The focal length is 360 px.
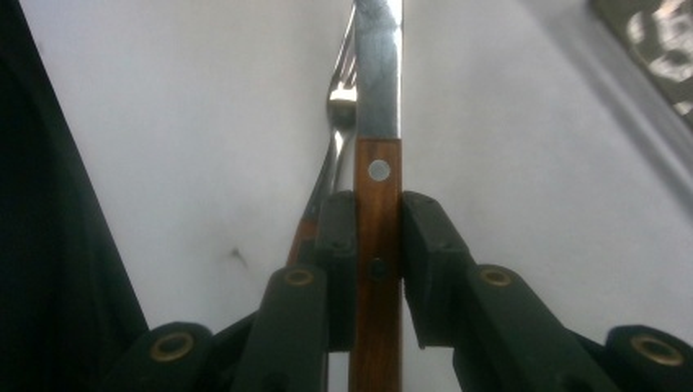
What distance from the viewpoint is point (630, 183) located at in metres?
0.15

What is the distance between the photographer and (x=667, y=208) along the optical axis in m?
0.15

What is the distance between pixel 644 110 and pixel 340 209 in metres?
0.16

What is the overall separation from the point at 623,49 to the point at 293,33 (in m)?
0.16

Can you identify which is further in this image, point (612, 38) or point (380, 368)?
point (612, 38)

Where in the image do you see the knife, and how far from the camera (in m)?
(380, 123), 0.092 m

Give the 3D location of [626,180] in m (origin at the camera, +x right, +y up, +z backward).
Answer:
(0.121, 0.007, -0.152)

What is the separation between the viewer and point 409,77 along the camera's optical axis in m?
0.17

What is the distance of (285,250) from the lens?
152 millimetres

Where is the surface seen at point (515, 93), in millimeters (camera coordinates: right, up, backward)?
(78, 47, -163)

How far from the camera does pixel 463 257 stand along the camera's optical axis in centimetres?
7.0

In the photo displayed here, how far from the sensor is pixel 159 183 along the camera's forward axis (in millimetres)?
161

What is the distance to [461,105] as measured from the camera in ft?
0.54

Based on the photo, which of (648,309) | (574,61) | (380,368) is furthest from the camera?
(574,61)

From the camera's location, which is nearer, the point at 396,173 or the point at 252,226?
the point at 396,173

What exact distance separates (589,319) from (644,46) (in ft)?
0.39

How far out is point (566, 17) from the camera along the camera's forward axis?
170 mm

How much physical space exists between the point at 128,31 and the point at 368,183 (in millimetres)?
169
